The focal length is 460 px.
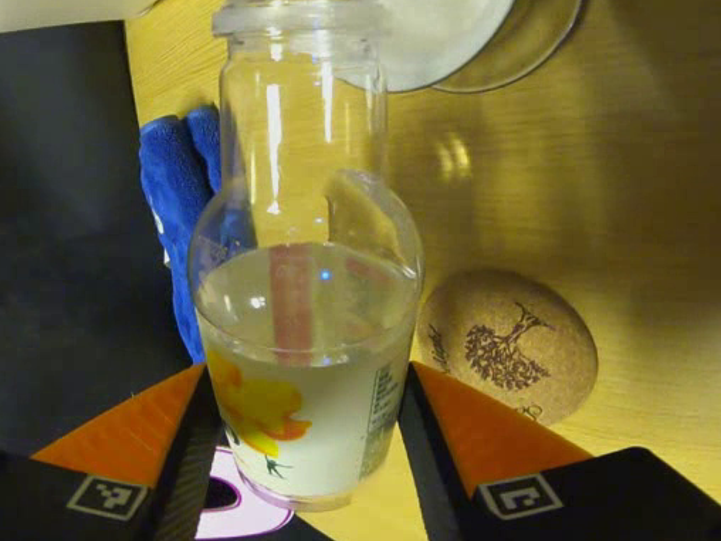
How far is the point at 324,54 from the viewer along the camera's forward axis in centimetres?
7.6

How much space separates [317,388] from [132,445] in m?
0.047

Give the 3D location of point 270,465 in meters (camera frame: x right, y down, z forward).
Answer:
(-0.024, 0.066, 0.121)

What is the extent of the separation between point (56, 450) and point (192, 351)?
36.7cm

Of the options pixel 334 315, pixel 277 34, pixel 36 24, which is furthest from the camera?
pixel 36 24

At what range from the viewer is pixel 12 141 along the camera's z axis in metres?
0.329

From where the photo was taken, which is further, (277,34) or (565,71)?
(565,71)

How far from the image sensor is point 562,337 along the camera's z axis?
0.177m

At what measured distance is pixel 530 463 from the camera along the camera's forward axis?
9.0 centimetres

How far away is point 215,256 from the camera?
95mm

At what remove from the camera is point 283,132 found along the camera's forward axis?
8.3 centimetres

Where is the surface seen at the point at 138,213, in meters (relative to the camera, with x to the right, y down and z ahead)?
(-0.242, -0.063, 0.451)

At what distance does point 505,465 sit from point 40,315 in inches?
18.39

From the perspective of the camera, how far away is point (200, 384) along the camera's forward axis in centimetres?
13.0

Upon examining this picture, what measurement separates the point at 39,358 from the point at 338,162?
47.3 centimetres

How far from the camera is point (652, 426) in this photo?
0.164 m

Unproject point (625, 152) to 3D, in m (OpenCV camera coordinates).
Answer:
(0.092, -0.040, 0.131)

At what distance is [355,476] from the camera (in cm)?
12.9

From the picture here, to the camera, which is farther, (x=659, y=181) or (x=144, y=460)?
(x=659, y=181)

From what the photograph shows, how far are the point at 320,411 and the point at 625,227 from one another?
4.82 inches

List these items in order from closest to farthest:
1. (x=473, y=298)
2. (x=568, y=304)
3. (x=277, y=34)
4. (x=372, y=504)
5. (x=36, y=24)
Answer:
1. (x=277, y=34)
2. (x=568, y=304)
3. (x=473, y=298)
4. (x=36, y=24)
5. (x=372, y=504)

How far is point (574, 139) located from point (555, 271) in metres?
0.059

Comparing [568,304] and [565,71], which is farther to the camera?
[568,304]
